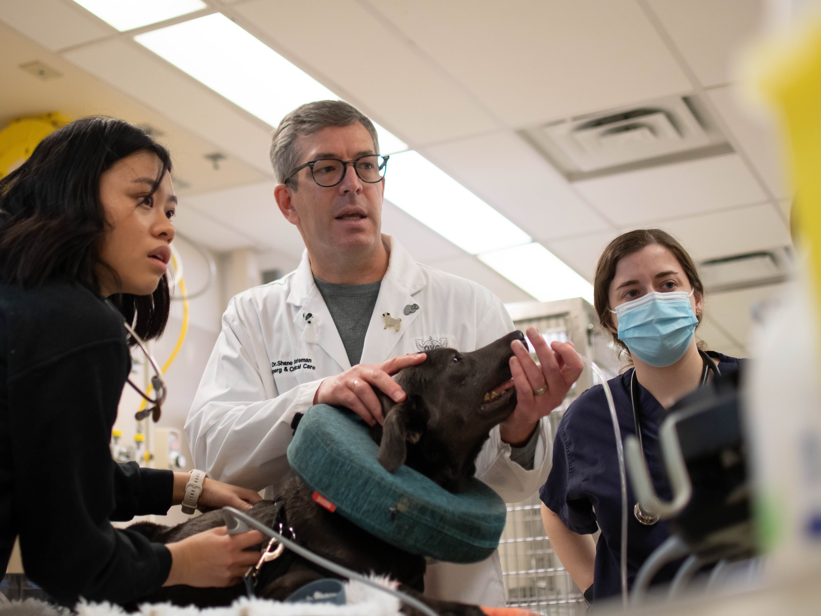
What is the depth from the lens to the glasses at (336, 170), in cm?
214.9
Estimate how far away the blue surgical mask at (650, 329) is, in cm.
225.5
